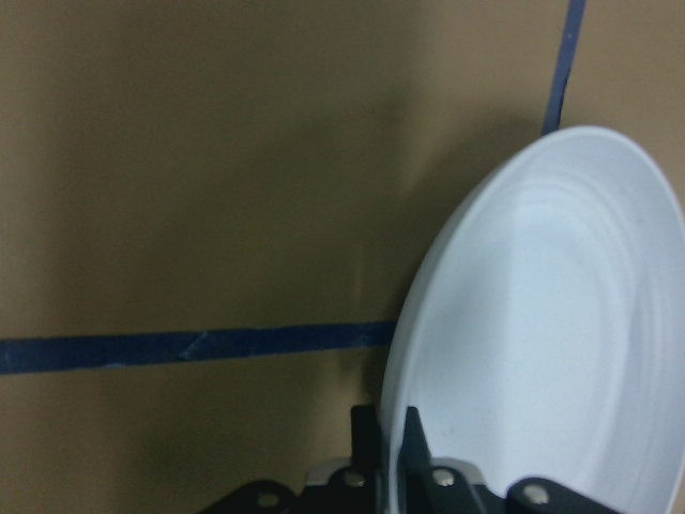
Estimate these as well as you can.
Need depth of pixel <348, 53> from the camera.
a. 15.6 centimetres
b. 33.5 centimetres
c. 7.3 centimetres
a
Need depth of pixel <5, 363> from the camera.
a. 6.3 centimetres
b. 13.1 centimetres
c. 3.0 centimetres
b
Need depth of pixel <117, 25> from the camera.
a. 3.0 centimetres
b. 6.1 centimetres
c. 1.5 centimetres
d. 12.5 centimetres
d
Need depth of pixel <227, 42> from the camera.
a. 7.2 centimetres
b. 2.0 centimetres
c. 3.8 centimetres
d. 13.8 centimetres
d
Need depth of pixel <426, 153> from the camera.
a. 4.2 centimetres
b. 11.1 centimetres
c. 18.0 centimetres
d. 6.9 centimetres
c
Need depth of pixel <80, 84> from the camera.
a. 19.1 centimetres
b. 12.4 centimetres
b
